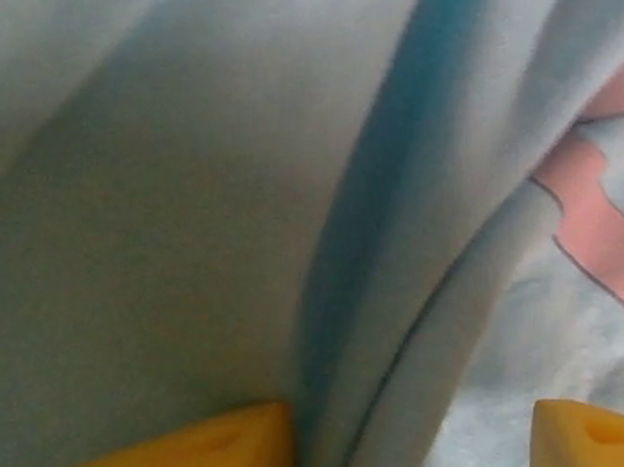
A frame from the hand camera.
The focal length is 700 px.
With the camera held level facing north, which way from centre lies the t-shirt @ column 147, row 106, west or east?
West.
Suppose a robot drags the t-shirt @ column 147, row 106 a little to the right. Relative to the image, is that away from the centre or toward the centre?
Toward the centre.
